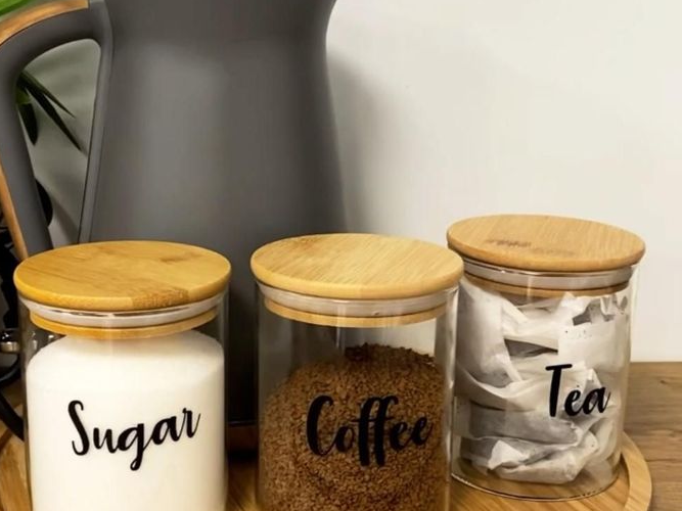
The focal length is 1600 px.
If I'm looking through this camera, how far away is the bamboo lid at (121, 275)? Use a full sentence.
=> Measured from the camera, the bamboo lid at (121, 275) is 785 mm away.
Can you tell how far the grey electric kettle is from the camera? Use a full sentence.
=> The grey electric kettle has a depth from the camera of 849 mm.
Let me know the depth of the surface at (670, 297). Use a full sentence.
=> The camera depth at the surface at (670, 297) is 1107 mm.
Tell me how far into the scene the surface at (519, 127) sits, measured from the camera. Use a full sentence.
=> The photo places the surface at (519, 127) at a depth of 1060 mm.
Tell me how far into the scene the surface at (206, 382) sits, measured from the camera. Use a full sentence.
=> The surface at (206, 382) is at a depth of 789 mm.
Straight-line distance, the grey electric kettle at (184, 120) to the bamboo lid at (121, 275)? Use a full sentence.
=> Measured in 3D, the distance from the grey electric kettle at (184, 120) to the bamboo lid at (121, 275) is 107 mm.
If I'm looking through this camera, how far away is the surface at (357, 84)? Use a full sentence.
=> The surface at (357, 84) appears at a camera distance of 1037 mm.
